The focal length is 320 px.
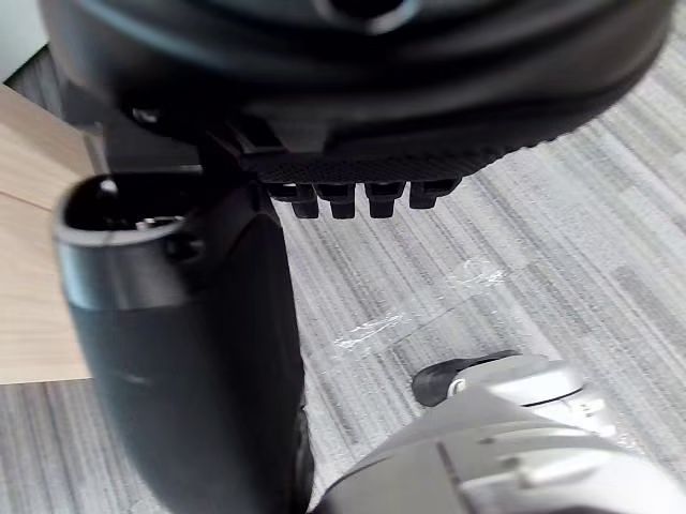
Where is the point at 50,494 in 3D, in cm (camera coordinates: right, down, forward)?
(-69.7, 54.0, 73.0)

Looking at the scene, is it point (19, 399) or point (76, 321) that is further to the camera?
point (19, 399)

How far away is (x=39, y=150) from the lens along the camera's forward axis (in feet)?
2.498

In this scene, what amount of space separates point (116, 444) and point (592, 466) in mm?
916

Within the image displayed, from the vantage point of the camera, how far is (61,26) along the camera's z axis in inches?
1.41

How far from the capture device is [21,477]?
761 mm

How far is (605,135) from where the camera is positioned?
58.6 cm

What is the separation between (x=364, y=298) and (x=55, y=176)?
2.588ft

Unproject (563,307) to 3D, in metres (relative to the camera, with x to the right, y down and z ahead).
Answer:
(0.361, 0.078, 0.551)

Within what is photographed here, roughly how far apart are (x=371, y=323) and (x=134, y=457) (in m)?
0.593

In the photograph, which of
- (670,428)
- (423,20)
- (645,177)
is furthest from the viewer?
(645,177)

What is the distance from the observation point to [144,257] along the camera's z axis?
42 mm

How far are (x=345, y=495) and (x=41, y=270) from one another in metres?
0.722

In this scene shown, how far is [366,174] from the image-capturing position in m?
0.065

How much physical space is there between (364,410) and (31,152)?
936 millimetres

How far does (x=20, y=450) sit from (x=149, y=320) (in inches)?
46.17

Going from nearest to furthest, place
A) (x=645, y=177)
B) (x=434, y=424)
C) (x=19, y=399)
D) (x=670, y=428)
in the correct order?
(x=434, y=424), (x=670, y=428), (x=645, y=177), (x=19, y=399)

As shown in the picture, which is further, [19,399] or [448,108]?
[19,399]

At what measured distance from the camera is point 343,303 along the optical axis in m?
0.651

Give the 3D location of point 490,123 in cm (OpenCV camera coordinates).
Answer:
(2.2, -2.2, 5.1)

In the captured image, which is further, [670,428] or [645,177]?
[645,177]

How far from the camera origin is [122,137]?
0.048 meters

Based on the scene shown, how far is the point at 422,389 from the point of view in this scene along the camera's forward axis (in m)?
0.561
